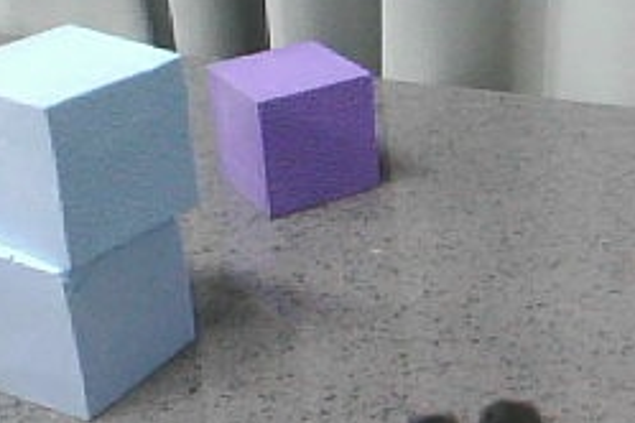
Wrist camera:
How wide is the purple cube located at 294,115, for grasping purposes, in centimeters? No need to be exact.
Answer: 8 centimeters
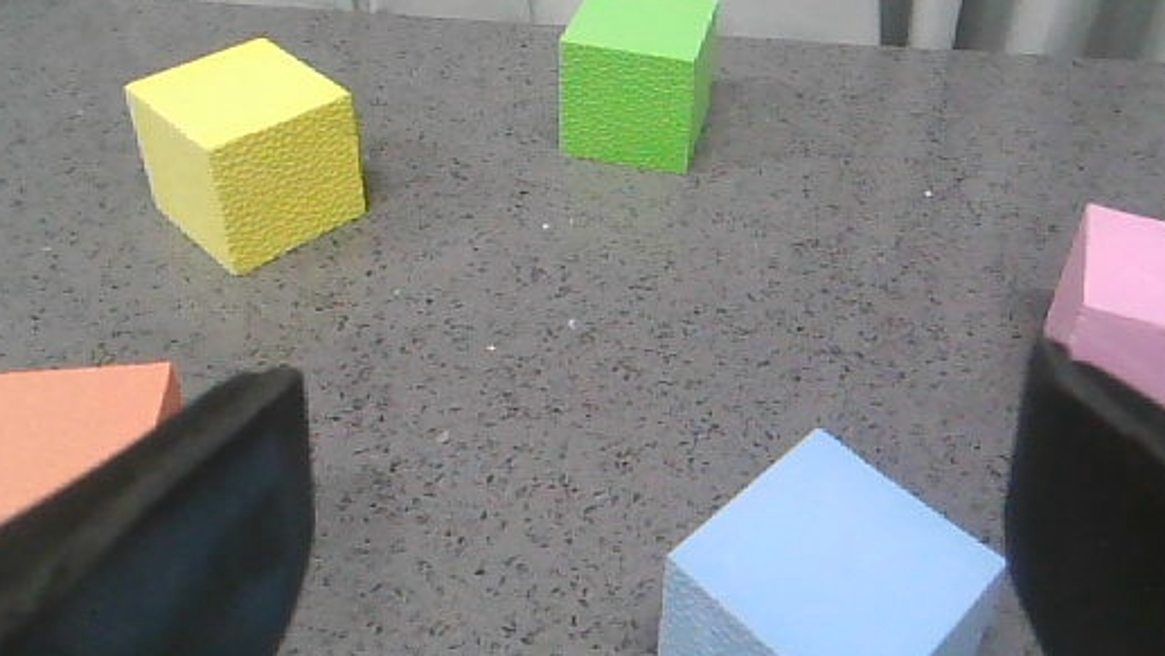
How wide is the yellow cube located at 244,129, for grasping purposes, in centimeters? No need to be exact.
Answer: 9 centimeters
